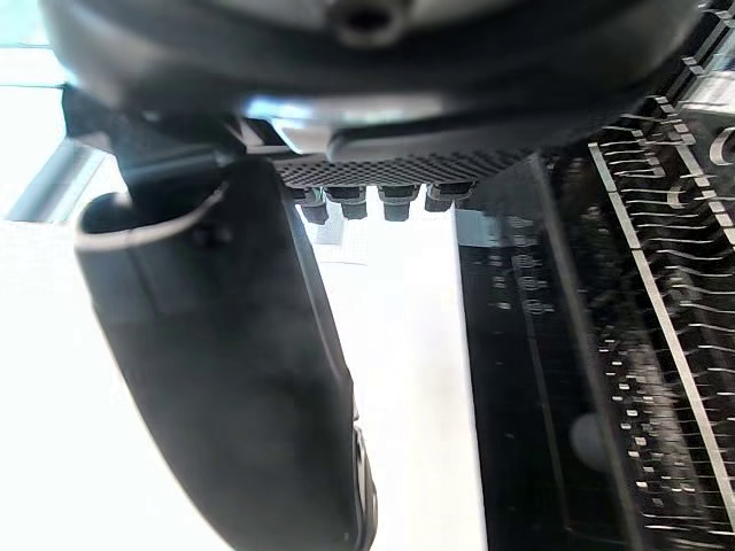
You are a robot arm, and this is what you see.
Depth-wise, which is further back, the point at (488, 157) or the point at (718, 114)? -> the point at (718, 114)
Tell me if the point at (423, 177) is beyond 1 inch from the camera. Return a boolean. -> true
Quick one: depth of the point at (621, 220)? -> approximately 15.1 inches
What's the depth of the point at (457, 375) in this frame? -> approximately 9.0 inches
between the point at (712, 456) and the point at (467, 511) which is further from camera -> the point at (712, 456)
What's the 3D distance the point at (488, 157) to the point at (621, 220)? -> approximately 16.3 inches
